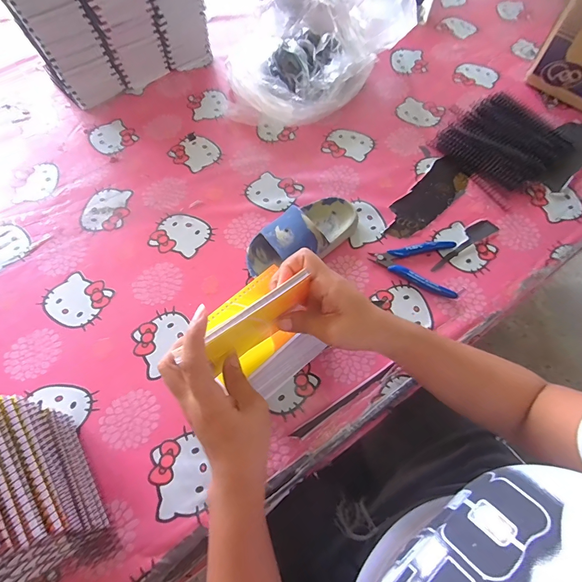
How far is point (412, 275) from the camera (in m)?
0.476
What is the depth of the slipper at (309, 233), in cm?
48.1
